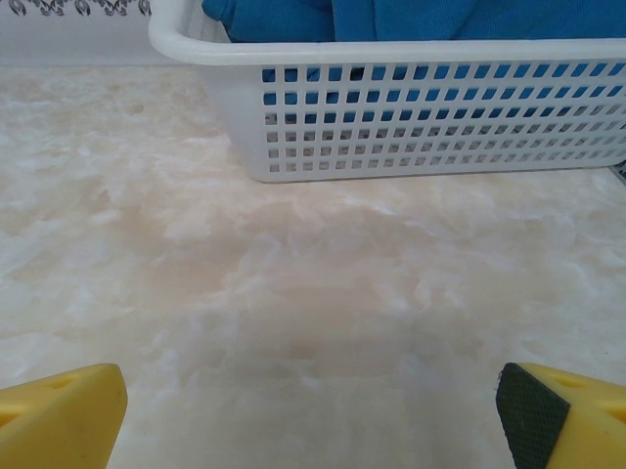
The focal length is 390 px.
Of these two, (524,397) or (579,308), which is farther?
(579,308)

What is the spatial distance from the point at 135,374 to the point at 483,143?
237mm

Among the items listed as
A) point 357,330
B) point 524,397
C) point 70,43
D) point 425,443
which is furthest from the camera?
point 70,43

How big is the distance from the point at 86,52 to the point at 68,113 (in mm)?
120

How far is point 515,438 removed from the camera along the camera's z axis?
8.8 centimetres

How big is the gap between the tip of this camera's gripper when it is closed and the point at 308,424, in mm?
80

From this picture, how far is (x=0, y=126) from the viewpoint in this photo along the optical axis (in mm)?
302

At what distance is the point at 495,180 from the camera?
276 millimetres

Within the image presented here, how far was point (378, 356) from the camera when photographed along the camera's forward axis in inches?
7.19

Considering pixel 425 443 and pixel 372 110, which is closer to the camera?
pixel 425 443

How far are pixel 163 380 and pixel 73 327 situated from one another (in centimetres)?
5.7

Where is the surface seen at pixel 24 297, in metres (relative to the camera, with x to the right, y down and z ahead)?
(-0.150, 0.031, 0.198)

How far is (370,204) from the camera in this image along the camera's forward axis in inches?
10.00

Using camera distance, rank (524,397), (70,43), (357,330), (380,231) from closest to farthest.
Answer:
(524,397) → (357,330) → (380,231) → (70,43)

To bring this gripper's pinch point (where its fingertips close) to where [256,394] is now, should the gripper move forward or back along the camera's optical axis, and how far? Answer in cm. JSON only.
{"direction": "forward", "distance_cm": 7.6}

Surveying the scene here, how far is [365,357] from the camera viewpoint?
182mm

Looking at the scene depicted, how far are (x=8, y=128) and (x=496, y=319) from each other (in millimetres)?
374

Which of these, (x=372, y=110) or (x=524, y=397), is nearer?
(x=524, y=397)

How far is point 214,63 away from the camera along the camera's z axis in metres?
0.171

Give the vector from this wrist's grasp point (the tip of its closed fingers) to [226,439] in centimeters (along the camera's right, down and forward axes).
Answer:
(-3.6, 4.7, 6.3)

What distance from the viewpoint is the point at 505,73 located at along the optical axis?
195 mm

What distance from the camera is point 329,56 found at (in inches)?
6.71

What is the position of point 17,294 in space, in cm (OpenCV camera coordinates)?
(-15.5, 2.9, 19.9)

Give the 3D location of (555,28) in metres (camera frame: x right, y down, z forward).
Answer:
(0.144, -0.125, 0.226)

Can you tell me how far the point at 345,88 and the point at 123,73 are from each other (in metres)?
0.278

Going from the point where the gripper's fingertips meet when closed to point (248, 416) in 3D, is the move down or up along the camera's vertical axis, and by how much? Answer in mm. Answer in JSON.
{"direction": "down", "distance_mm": 40}

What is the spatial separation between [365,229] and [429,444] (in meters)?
0.123
